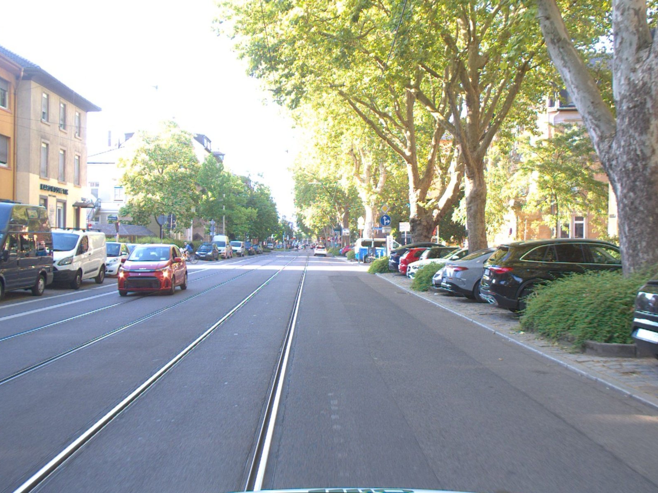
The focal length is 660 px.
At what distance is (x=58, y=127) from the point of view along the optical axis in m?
38.7

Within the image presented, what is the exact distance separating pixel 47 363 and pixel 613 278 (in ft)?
29.4

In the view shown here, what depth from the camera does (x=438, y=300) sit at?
19.4 m

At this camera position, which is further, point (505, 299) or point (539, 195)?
point (539, 195)

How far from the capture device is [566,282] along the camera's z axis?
1174 cm

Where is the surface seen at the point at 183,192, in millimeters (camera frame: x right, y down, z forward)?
(-15235, -5405, 69536)

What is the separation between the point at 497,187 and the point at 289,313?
4239 centimetres

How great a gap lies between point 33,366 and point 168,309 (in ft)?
25.7

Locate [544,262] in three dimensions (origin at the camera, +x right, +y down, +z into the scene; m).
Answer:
(4.48, 0.32, 13.85)

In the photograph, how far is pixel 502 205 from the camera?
5394cm

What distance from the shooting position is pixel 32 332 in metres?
11.6

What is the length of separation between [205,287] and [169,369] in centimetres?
1596

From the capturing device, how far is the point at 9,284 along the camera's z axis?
18534mm

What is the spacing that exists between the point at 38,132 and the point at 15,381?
3191cm

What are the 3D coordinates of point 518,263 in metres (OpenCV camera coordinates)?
(3.98, 0.35, 13.95)

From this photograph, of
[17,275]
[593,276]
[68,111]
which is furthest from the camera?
[68,111]

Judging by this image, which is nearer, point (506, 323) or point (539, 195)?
point (506, 323)

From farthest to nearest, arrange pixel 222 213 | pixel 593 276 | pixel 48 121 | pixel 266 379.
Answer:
pixel 222 213 → pixel 48 121 → pixel 593 276 → pixel 266 379

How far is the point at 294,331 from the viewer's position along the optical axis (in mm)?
12161

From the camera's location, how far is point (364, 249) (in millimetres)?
57319

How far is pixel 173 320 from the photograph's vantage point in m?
13.3

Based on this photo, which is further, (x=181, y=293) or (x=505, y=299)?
(x=181, y=293)

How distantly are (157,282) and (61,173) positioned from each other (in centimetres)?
2328
